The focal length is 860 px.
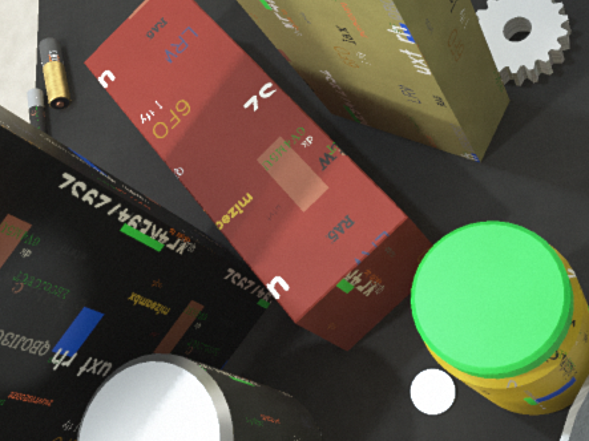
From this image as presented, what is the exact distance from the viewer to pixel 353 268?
0.38 meters

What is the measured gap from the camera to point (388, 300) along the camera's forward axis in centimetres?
42.5

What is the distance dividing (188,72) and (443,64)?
14.4 cm

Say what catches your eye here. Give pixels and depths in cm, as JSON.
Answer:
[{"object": "jar", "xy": [505, 316], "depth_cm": 30.3}, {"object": "coin", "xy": [432, 392], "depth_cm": 41.4}, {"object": "gear", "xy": [528, 19], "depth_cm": 44.2}, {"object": "box", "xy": [261, 169], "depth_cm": 40.9}]

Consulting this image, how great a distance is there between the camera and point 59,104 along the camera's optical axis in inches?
22.01

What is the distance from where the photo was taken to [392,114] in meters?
0.43

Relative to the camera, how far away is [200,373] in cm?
34.5

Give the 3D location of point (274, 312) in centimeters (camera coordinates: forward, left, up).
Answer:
(46.2, 1.1, -5.0)

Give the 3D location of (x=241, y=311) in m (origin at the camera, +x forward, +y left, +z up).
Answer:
(0.445, 0.028, -0.047)

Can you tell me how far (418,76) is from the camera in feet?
1.20

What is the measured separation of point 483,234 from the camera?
31.5 cm

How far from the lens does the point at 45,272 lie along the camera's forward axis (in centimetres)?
32.1
